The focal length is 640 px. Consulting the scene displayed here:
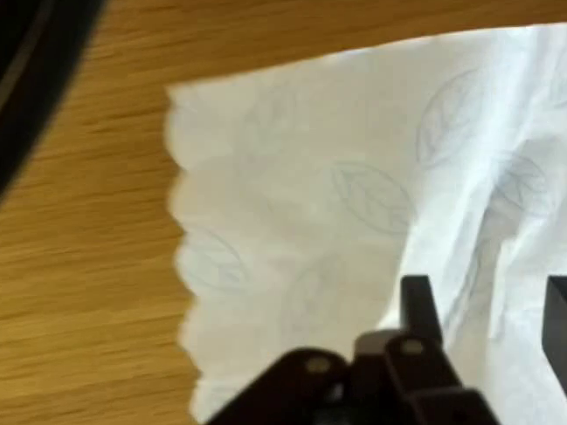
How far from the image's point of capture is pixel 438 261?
27.3 centimetres

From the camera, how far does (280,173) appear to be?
0.282 m

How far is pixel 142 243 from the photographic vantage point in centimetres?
29.4

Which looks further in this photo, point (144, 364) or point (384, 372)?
point (144, 364)

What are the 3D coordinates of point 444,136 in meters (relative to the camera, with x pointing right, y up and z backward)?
(0.070, 0.033, -0.273)

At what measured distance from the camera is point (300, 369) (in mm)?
116

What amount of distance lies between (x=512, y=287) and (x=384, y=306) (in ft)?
0.191

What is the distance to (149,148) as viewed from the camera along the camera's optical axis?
0.288 metres

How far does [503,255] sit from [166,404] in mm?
169

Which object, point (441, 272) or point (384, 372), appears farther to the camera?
point (441, 272)

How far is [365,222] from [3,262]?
16.0 centimetres

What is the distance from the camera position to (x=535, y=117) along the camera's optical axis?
0.884 feet

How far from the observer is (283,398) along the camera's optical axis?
10.8cm

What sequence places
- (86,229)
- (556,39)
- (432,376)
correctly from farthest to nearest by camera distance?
(86,229)
(556,39)
(432,376)

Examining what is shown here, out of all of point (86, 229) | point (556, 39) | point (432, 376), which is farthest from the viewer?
point (86, 229)

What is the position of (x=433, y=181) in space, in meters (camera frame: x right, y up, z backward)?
(0.065, 0.013, -0.274)

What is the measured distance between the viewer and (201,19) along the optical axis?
27.8 cm

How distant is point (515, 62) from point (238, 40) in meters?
0.117

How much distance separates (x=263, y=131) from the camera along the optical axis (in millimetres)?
281

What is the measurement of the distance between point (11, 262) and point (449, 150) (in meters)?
0.198

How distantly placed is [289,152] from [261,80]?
32 mm

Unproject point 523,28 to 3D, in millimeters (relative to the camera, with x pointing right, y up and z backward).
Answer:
(101, 78, -264)

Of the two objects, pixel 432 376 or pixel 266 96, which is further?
pixel 266 96
